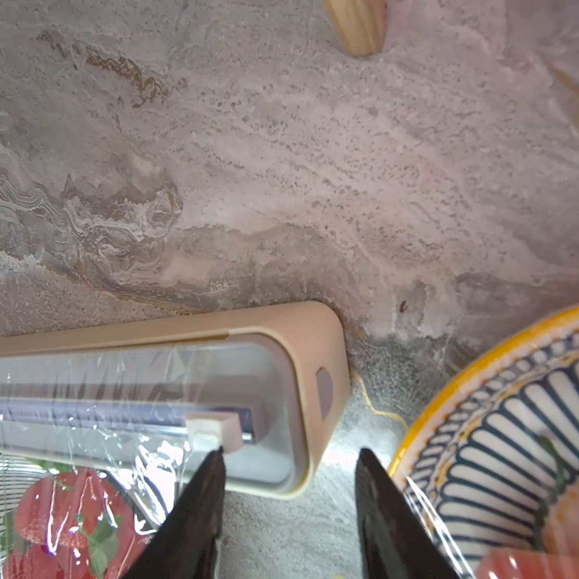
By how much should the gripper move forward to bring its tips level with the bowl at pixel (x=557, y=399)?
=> 2.3 centimeters from the fingertips.
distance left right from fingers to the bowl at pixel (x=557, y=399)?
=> Estimate: 9.4 centimeters to the right.
